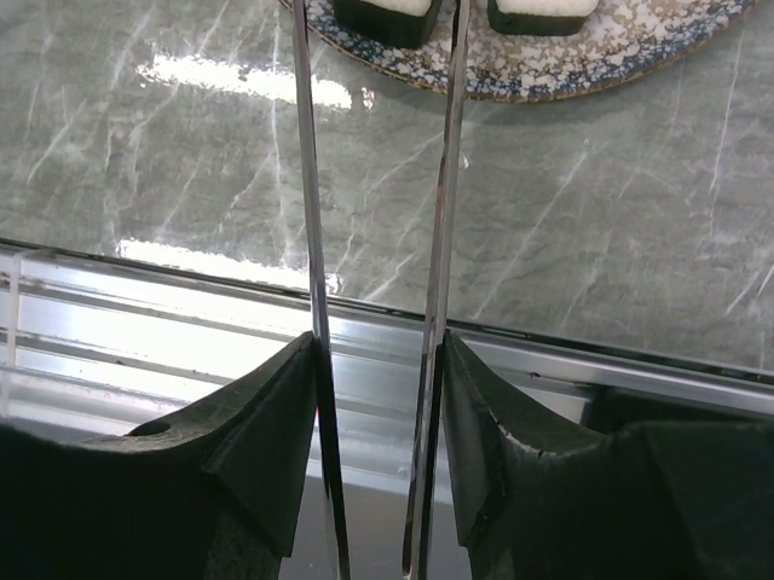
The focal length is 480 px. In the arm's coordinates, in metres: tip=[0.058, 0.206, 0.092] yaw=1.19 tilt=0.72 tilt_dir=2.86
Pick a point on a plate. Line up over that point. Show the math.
Plate: pixel (630, 36)
Spot straight below the gripper: (403, 297)
Error right in the image ≈ 0.096 m
Error up in the image ≈ 0.113 m
Image right, in the arm's axes = (cos(yaw), sin(yaw)) = (cos(1.19), sin(1.19)) = (0.372, 0.928)
Image up, in the arm's axes = (-sin(yaw), cos(yaw)) = (-0.928, 0.372)
Move = error right × image right + error up × image up = 0.096 × (0.372, 0.928) + 0.113 × (-0.928, 0.372) = (-0.069, 0.131) m
New position = tip + move = (0.058, 0.206) + (-0.069, 0.131) = (-0.011, 0.337) m
Length of the move = √((-0.069)² + 0.131²) = 0.148 m
Lined up to begin with (within 0.02 m)? 0.148 ≥ 0.02, so no
